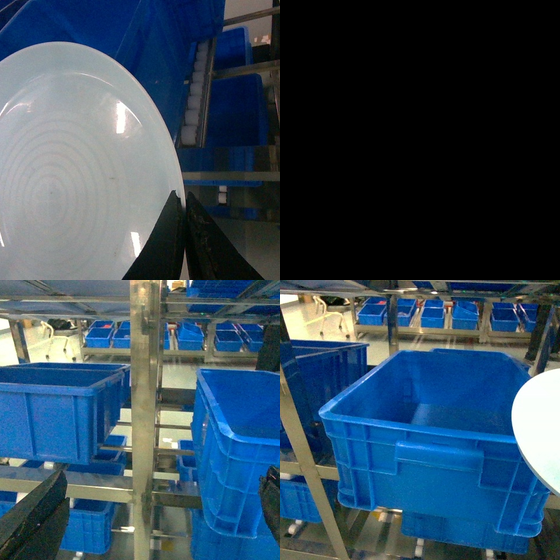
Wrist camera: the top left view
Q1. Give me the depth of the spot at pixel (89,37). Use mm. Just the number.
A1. 615

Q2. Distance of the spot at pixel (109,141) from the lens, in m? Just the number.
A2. 0.126

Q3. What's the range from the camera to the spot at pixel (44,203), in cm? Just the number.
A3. 14.3

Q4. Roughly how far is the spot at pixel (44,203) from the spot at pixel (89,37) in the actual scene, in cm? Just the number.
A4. 56.4

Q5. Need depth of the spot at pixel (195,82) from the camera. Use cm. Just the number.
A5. 48.1

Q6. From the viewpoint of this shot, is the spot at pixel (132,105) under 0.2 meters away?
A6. Yes

